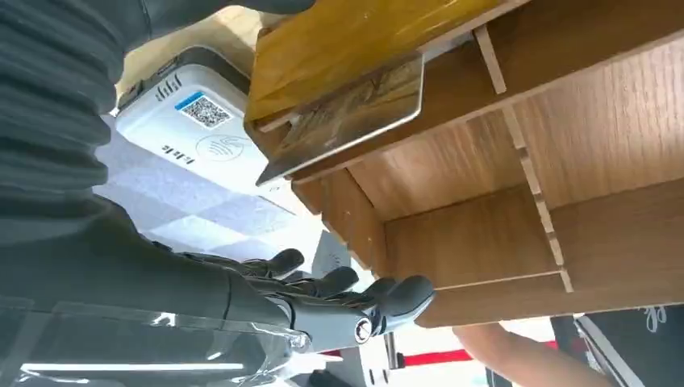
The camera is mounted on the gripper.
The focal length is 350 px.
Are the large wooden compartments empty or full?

The large wooden compartments in view look empty.

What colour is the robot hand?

The robot hand is mostly black.

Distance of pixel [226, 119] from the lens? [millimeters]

I'd estimate 203 mm.

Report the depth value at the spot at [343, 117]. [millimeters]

The spot at [343, 117] sits about 109 mm away.

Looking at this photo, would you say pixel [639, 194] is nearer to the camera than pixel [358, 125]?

no

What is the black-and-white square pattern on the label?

It is a QR code.

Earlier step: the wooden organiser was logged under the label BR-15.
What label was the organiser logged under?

BR-15

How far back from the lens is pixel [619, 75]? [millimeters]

The depth is 152 mm.

